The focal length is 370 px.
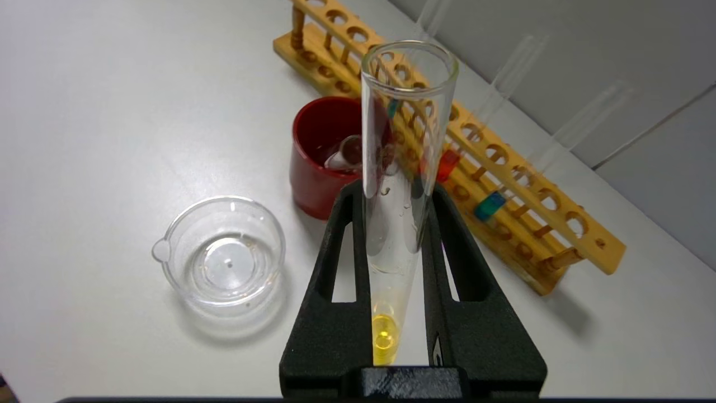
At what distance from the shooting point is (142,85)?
0.369m

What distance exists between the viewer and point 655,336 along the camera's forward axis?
15.05 inches

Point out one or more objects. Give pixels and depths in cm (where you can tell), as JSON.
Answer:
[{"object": "dark-red cup", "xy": [324, 151]}, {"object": "wooden rack", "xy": [503, 163]}, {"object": "container", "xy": [221, 254], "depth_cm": 30.9}]

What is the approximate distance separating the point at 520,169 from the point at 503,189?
0.043 m

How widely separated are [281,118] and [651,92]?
402 millimetres

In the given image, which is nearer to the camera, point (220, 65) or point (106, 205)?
point (106, 205)

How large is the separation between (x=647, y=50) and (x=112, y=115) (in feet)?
1.770

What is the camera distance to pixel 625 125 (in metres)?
0.425

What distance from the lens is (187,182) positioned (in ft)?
1.090

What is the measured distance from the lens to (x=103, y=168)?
0.319 metres

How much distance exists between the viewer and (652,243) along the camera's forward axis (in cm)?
44.5

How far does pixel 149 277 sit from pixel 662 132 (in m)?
0.536

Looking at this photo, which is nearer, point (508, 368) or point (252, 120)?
point (508, 368)

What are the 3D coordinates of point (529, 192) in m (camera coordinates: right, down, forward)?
(0.146, -0.011, 0.314)

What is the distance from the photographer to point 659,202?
0.447 m

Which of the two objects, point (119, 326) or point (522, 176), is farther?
point (522, 176)

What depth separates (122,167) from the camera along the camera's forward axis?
1.061 ft

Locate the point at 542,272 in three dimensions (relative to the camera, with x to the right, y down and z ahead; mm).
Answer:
(184, 67, 366)
